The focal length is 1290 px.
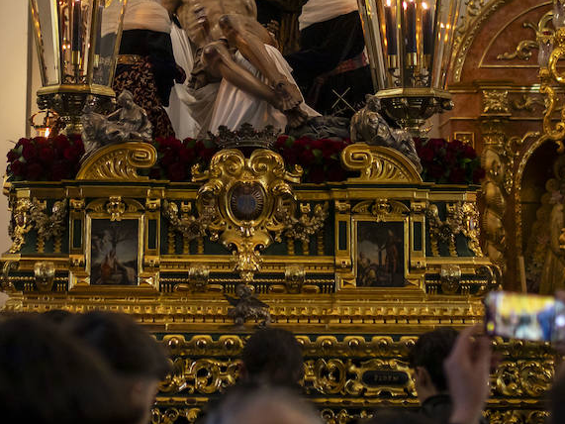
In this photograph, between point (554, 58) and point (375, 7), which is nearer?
point (375, 7)

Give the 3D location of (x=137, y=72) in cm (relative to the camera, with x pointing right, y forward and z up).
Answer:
(-110, 971, 105)

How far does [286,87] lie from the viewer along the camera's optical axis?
762cm

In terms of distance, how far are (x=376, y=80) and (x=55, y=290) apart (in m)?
2.04

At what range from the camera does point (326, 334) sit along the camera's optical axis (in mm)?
6065

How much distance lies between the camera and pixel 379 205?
6.36 m

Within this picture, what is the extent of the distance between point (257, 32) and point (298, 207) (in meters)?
2.09

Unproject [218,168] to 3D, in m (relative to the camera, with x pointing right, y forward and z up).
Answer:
(-0.32, 6.32, 0.21)

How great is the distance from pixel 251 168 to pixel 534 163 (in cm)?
596

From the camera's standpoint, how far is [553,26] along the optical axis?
30.0 ft

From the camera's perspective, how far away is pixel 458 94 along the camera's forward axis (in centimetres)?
1187

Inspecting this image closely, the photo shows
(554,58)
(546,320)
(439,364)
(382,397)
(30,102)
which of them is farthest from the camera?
(30,102)

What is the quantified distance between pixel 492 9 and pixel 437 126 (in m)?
1.19

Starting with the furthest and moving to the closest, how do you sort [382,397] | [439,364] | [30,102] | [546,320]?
1. [30,102]
2. [382,397]
3. [439,364]
4. [546,320]

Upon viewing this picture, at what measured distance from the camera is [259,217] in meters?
6.34

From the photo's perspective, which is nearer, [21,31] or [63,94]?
[63,94]

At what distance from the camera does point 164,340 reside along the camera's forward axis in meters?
6.05

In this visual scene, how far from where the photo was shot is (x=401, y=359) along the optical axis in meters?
6.09

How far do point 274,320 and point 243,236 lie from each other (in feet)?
1.53

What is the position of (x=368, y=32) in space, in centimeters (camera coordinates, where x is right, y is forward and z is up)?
(46, 688, 96)

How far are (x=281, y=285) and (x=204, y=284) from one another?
0.37m

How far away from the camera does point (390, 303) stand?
618cm

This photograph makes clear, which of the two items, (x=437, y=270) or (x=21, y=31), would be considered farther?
(x=21, y=31)
